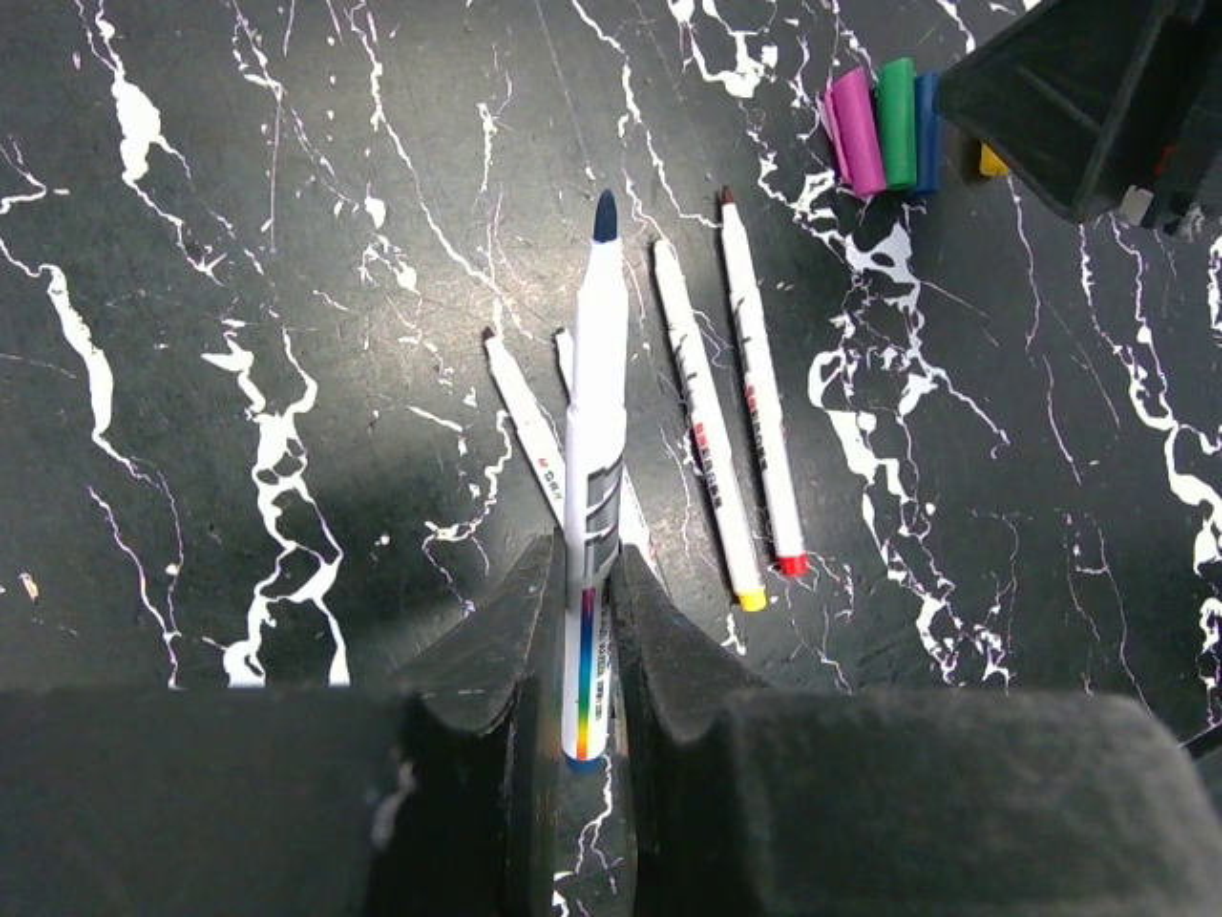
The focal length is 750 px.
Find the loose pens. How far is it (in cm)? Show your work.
Position in the image: (711, 430)
Edge pixels: (660, 238), (753, 609)
Size in pixels = √((753 − 660)² + (609 − 238)²) = 382 px
Actual size ≈ 12.8 cm
Distance from the camera = focal length × actual size / size in pixels = 750 × 12.8 / 382 = 25.1 cm
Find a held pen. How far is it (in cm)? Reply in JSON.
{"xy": [596, 384], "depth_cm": 11.8}
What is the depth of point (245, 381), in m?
0.222
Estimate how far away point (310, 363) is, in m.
0.226
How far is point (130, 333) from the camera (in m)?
0.213
